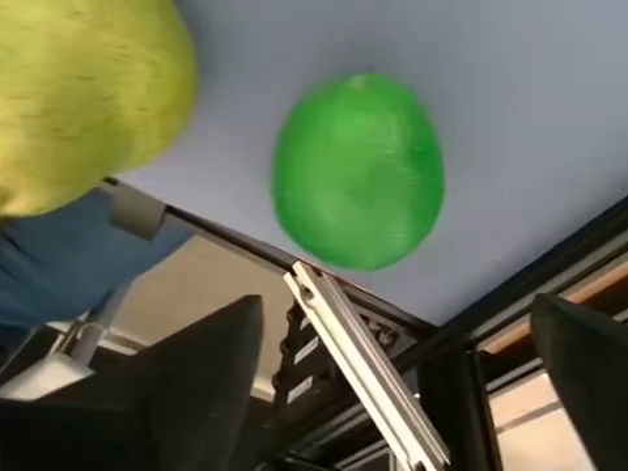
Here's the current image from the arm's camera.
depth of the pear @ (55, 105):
12.5 centimeters
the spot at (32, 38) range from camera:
12.1 centimeters
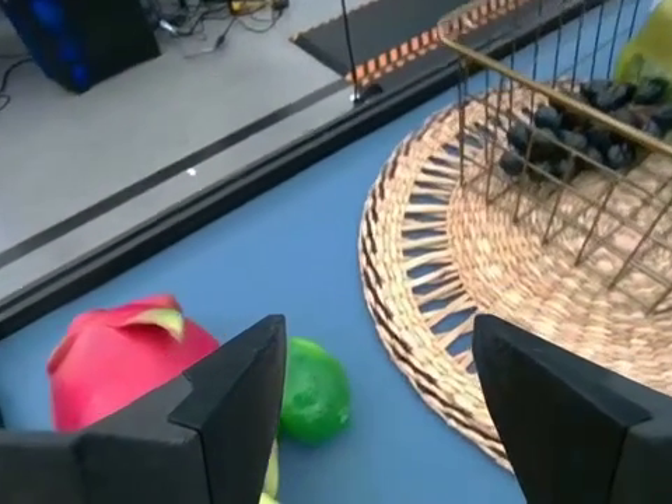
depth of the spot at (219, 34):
232.9 centimeters
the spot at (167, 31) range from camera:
235.5 centimeters
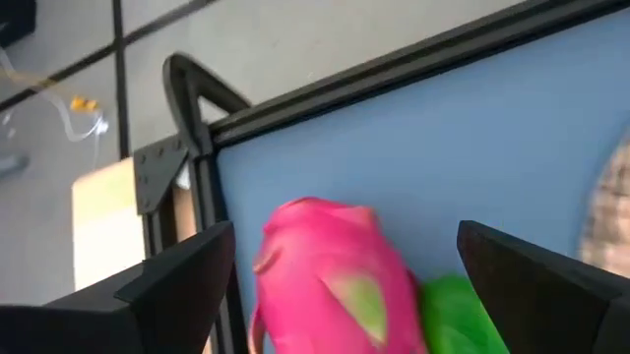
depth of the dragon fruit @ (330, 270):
15.4 centimeters
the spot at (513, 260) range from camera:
7.9 centimeters
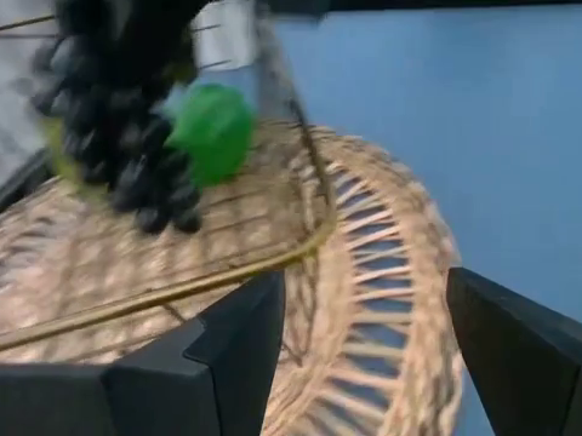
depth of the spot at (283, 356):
22.6 centimeters
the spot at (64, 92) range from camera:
19.1 centimeters
